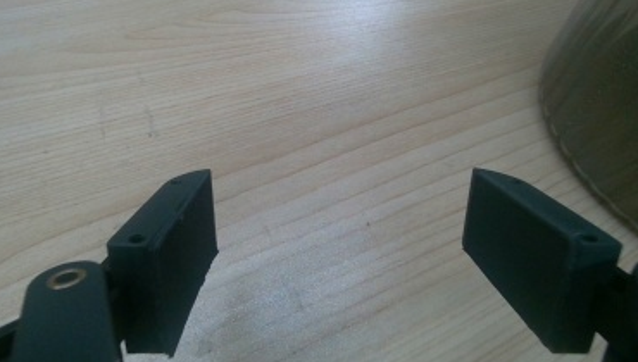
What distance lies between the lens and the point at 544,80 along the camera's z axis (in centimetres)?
19.3

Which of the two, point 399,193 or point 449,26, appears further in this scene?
point 449,26

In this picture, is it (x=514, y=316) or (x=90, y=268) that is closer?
(x=90, y=268)

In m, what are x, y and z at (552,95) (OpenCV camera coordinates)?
(0.112, -0.041, 0.184)

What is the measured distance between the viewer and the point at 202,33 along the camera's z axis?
199 millimetres

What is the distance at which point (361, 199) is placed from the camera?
0.157m

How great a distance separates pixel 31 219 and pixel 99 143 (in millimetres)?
40

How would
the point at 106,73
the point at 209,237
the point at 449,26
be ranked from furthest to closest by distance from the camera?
the point at 449,26 → the point at 106,73 → the point at 209,237

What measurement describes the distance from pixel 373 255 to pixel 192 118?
101 millimetres

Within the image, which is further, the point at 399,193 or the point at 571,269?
the point at 399,193

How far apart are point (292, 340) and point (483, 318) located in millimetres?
69

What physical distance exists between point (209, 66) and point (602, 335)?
7.11 inches

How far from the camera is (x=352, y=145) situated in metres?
0.170

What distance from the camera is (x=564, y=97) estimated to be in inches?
6.89

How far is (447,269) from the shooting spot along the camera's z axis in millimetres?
145

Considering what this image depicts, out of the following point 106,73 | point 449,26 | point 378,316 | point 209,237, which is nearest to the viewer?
point 209,237

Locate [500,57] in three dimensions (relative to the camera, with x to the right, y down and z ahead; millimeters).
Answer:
(100, -68, 210)

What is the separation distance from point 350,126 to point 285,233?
61 millimetres

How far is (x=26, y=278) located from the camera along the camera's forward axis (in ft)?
0.419

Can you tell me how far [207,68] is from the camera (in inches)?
7.34

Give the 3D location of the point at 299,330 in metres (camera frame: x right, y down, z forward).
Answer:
(-0.007, 0.051, 0.129)

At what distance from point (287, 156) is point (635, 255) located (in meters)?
0.147

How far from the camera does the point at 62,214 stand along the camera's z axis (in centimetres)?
14.1
